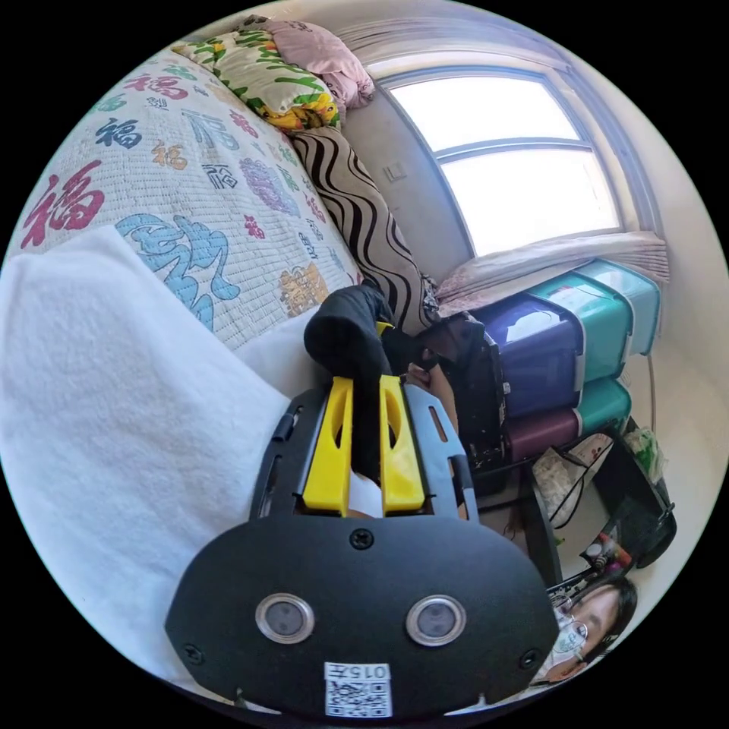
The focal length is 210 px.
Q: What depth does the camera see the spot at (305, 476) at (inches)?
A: I'd estimate 2.6 in.
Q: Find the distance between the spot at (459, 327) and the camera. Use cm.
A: I'd estimate 87.0 cm.
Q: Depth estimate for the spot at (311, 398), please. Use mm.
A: Somewhere near 101 mm.
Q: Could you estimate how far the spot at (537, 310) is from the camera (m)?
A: 0.781 m from the camera.
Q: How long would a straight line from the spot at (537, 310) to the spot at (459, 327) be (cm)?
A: I get 40.7 cm.
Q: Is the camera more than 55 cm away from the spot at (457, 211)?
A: Yes.
